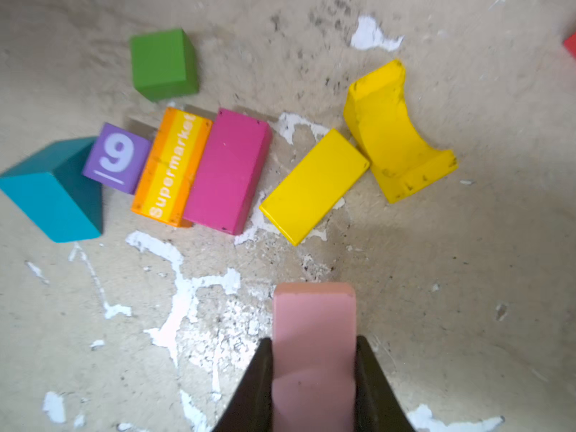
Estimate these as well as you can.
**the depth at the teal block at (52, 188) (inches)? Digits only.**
5.2

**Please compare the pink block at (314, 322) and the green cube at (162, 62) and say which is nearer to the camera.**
pink block

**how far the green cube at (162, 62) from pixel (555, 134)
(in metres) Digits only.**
0.229

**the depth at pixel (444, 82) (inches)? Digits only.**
5.4

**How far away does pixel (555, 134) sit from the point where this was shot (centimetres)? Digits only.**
12.9

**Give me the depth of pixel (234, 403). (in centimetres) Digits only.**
6.6

